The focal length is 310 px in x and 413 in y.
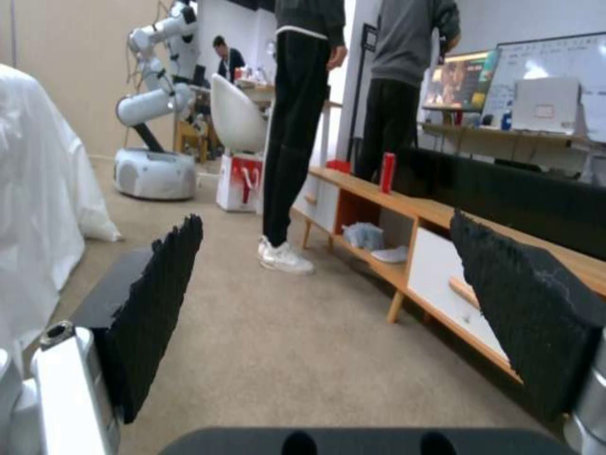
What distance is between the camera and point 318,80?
1371 mm

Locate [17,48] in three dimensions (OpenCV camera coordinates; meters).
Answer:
(-2.423, -1.113, 2.580)

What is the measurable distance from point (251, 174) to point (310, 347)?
4.593 feet

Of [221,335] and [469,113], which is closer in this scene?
[221,335]

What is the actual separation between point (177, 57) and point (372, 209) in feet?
5.240

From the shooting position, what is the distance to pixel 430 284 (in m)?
1.046

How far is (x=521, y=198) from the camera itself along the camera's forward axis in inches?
42.42

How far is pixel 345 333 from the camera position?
114.3 cm

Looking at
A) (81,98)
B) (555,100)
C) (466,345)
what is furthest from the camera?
(81,98)

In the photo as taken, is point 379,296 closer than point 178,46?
Yes

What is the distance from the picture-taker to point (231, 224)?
1.999m

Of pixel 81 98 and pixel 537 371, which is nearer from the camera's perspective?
pixel 537 371

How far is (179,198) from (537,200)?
80.63 inches

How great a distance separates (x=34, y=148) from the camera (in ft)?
3.346

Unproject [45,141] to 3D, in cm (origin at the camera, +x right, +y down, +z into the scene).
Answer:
(-95.4, -22.9, 111.7)

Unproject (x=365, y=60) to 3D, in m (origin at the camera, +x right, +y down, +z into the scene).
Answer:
(0.711, -1.415, 3.522)

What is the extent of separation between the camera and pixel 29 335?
30.67 inches

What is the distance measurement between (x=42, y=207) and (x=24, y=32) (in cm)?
247.9

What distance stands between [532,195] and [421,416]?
689 millimetres

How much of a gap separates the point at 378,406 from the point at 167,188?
5.835 feet

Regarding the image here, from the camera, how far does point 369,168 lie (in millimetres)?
2064

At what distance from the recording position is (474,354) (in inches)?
45.71

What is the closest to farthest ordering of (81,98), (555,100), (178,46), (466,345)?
1. (466,345)
2. (555,100)
3. (178,46)
4. (81,98)
